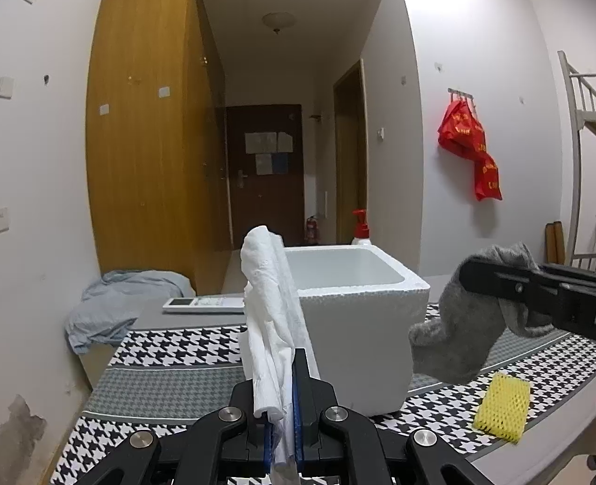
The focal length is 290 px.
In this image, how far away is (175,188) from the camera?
1.38 metres

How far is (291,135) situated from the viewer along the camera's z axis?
381.7 cm

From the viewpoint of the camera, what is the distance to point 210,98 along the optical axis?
230.7 cm

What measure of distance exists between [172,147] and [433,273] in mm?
1613

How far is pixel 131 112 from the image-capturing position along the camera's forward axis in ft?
4.07

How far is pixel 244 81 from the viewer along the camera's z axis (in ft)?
11.65

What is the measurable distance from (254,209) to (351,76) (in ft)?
7.45

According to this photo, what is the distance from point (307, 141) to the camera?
3.86 metres

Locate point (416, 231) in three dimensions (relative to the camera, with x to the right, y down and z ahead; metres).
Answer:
(0.689, -0.077, 1.573)

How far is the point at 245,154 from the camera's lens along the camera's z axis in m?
3.79

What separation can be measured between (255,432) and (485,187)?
1815mm

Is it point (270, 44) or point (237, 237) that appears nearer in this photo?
point (270, 44)

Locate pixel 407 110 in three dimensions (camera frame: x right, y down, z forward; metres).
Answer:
(0.656, -0.813, 1.519)

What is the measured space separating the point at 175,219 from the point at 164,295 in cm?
41.9

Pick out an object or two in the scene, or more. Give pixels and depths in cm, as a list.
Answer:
- white paper towel [267, 303]: 11.8 cm
- yellow sponge [502, 408]: 24.1 cm
- foam box [367, 326]: 24.9 cm
- houndstooth cloth [167, 355]: 40.3 cm

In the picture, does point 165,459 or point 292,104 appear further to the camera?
point 292,104

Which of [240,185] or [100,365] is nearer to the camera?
[100,365]

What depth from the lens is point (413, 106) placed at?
1.44 meters
